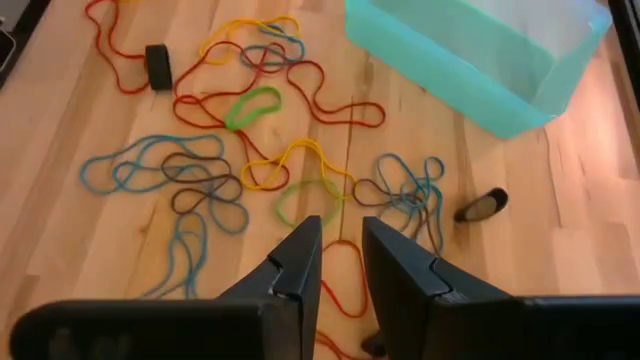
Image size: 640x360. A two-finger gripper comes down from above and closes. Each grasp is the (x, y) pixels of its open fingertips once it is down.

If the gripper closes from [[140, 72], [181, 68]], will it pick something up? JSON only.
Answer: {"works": true}

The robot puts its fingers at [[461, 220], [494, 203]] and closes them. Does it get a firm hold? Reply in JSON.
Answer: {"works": false, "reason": "too_narrow"}

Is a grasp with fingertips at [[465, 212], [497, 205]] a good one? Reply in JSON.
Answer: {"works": false, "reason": "too_narrow"}

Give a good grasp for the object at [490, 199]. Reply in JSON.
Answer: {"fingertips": [[466, 192], [493, 228]]}

